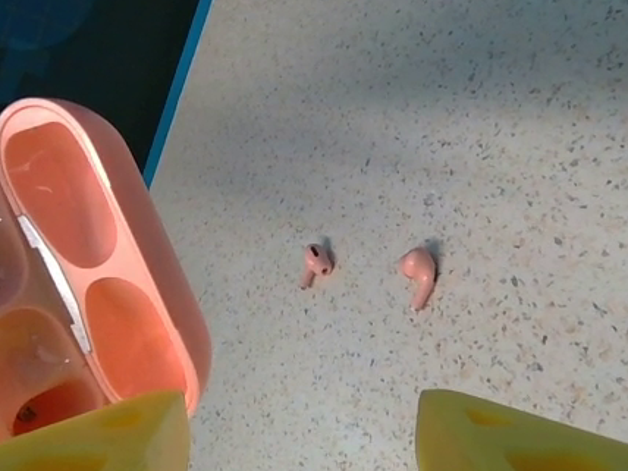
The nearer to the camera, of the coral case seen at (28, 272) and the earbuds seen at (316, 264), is the coral case.
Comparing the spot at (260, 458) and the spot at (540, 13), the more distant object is the spot at (260, 458).
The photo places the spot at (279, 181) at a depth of 45 cm.
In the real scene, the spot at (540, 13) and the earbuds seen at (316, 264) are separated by 19 cm, point to point.
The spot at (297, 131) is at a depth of 45 cm.
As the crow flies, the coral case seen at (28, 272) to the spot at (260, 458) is 31 cm.
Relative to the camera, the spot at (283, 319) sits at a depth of 40 cm.
